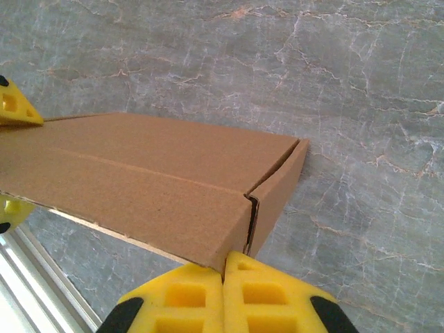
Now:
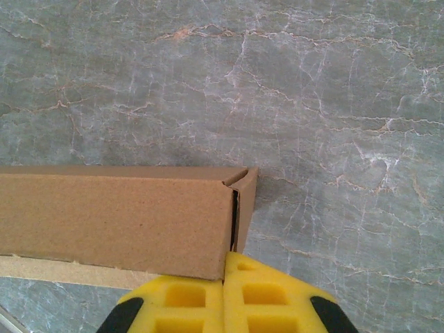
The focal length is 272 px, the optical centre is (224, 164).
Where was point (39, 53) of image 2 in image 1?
[110, 27]
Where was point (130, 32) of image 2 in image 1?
[192, 11]
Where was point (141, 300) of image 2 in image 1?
on the gripper
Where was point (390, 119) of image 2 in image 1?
[442, 102]
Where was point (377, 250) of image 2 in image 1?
[414, 237]
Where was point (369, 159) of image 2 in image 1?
[414, 141]
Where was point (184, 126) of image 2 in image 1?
[230, 98]
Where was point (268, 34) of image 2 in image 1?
[322, 15]
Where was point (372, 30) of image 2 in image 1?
[431, 12]
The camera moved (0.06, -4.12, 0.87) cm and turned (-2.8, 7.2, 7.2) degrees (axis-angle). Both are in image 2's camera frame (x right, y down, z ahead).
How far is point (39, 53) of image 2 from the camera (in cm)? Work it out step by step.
Match in image 1: (110, 27)
Lens distortion: small
Corrected for the turn = (110, 27) rotated by (2.8, -7.2, -7.2) degrees = (44, 19)
Shift in y = 19 - 53 = -34 px
Pixels from centre = 19 - 164 = -145 px
Depth = (focal length · move down - pixels from centre · move ahead) / shift = (272 · (-4.12) - (-145) · 0.87) / (-34) = (-1120.64 - (-126.15)) / (-34) = -994.49 / (-34) = 29.2 cm
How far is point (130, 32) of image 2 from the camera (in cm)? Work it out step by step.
Match in image 1: (192, 11)
Lens distortion: small
Corrected for the turn = (192, 11) rotated by (2.8, -7.2, -7.2) degrees = (134, -4)
Shift in y = -4 - 32 = -36 px
Pixels from centre = -4 - 164 = -168 px
Depth = (focal length · move down - pixels from centre · move ahead) / shift = (272 · (-4.12) - (-168) · 0.87) / (-36) = (-1120.64 - (-146.16)) / (-36) = -974.48 / (-36) = 27.1 cm
